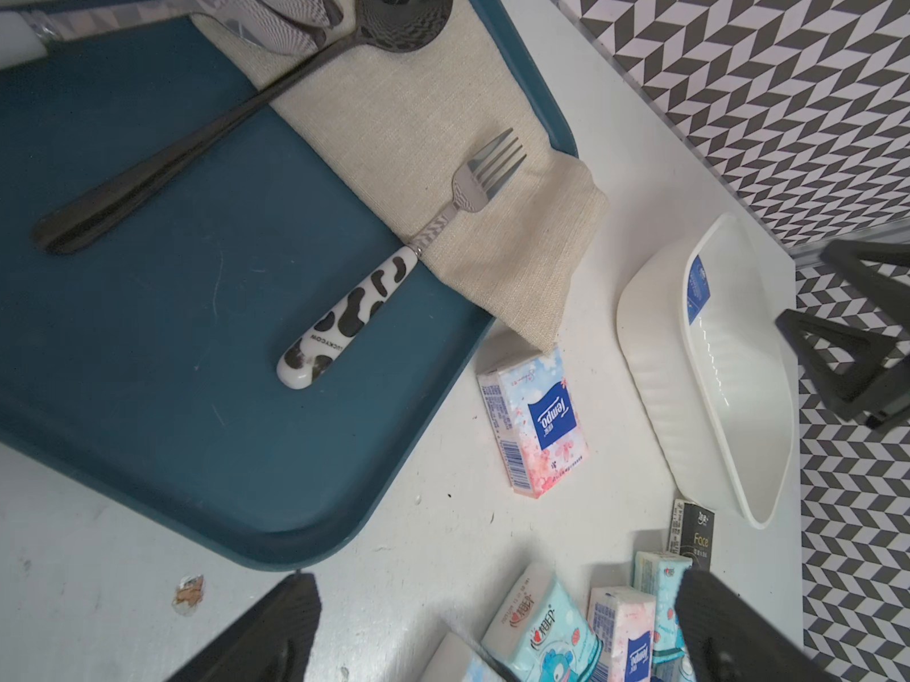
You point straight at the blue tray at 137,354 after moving 0.122m to the left and 0.027m up.
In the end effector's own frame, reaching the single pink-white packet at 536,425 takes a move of 0.039m to the right, 0.051m down and 0.129m forward.
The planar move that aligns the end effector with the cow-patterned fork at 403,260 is 0.034m to the left and 0.043m up.
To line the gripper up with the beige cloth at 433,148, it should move 0.021m to the left and 0.090m up.
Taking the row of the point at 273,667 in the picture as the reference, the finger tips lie above it.
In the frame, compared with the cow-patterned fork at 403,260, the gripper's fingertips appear lower.
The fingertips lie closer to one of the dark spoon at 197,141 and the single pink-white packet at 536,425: the single pink-white packet.
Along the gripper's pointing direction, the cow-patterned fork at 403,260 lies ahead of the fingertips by 0.129m.
